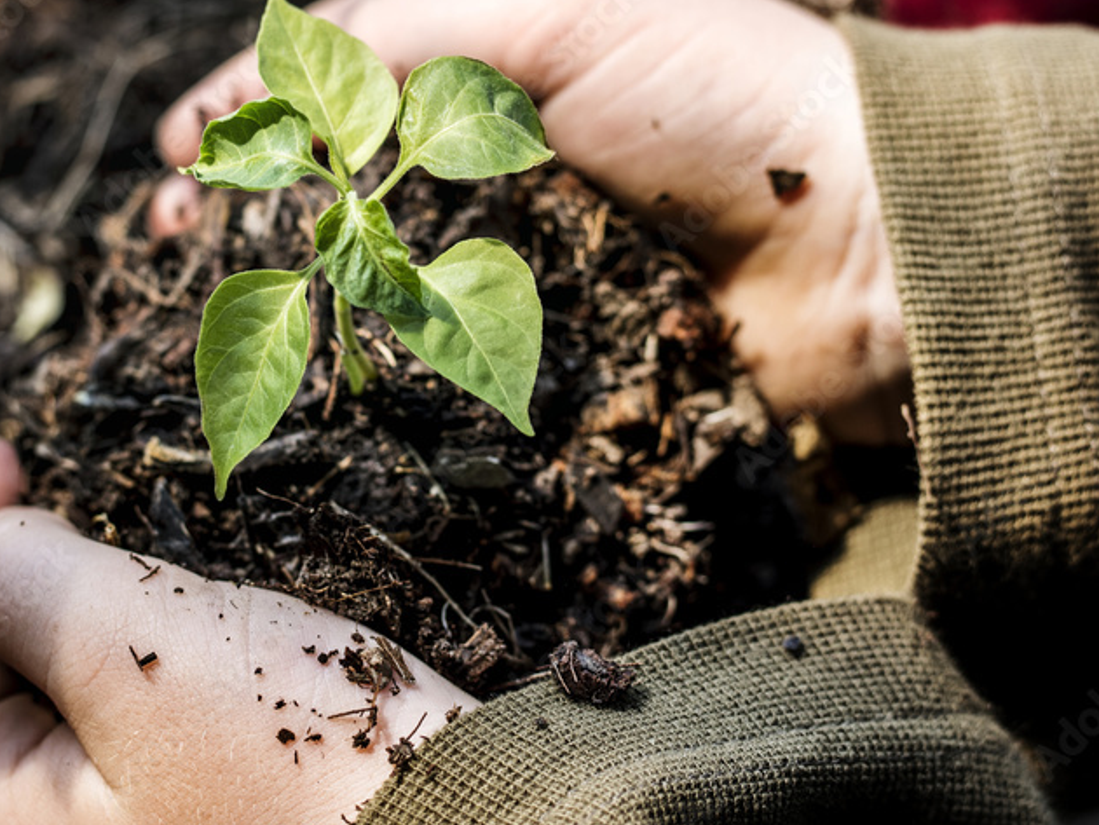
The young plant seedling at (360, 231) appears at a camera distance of 0.184 m.
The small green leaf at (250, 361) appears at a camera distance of 0.180 m.
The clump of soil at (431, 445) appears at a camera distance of 0.217 m.
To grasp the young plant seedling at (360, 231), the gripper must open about 0.061 m.
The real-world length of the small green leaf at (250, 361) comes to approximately 0.031 m.
